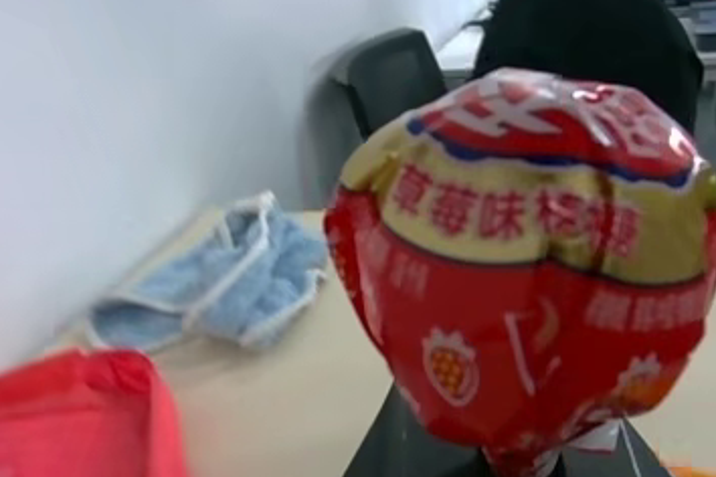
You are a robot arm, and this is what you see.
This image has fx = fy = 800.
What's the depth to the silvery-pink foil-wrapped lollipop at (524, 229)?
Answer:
5.8 centimetres
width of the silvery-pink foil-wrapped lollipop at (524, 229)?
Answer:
3.0 centimetres
